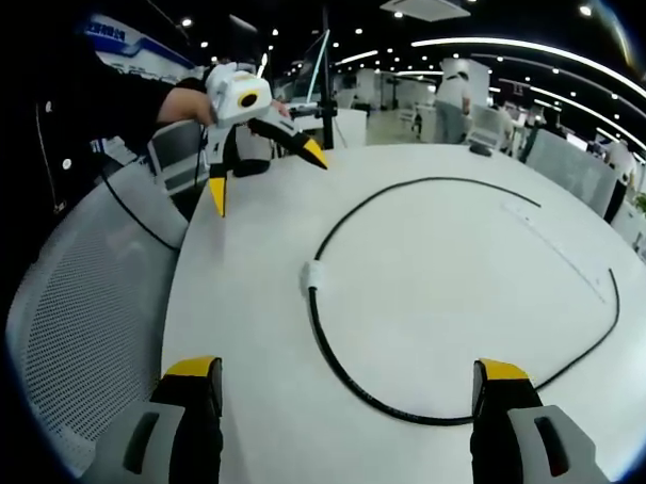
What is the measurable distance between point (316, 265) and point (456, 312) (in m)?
0.154

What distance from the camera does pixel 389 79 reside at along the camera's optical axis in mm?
4423

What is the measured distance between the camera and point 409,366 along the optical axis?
149 millimetres

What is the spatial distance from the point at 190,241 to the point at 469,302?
0.388 metres

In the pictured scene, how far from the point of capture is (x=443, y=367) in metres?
0.142

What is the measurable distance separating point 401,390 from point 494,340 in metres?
0.103

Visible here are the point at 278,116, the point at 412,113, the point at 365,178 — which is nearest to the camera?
the point at 278,116

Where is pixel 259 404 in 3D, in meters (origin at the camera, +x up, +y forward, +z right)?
(-0.121, 0.133, -0.050)

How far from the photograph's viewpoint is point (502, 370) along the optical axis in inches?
2.63

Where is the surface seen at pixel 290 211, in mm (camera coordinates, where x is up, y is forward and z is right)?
(49, 358, -52)

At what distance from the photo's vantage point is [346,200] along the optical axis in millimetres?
374

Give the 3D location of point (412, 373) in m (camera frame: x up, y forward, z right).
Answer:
(-0.102, 0.144, 0.068)

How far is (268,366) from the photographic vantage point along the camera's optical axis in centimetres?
16.0

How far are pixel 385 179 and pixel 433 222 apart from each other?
6.75 inches

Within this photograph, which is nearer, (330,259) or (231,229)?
(330,259)

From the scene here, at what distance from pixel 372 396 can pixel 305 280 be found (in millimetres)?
134

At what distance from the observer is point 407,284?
0.219m

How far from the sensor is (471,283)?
20.9 cm

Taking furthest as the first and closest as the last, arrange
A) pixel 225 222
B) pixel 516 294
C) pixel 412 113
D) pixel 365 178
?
pixel 412 113, pixel 365 178, pixel 225 222, pixel 516 294

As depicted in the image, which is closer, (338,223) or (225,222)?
(338,223)

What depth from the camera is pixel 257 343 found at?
17.7 cm

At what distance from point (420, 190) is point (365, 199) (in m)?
0.126

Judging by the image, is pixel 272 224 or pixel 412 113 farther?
pixel 412 113
